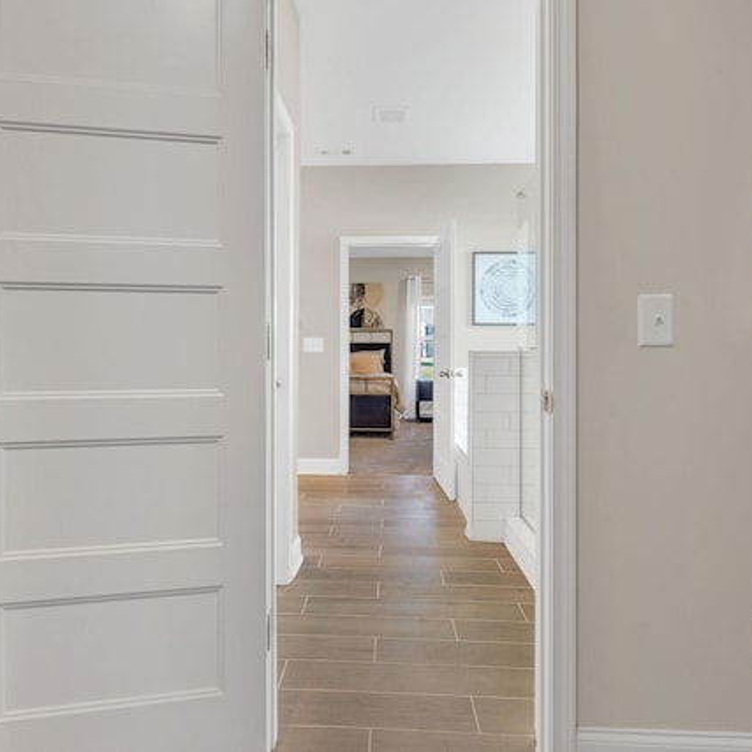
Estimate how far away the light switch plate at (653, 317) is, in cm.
148.9
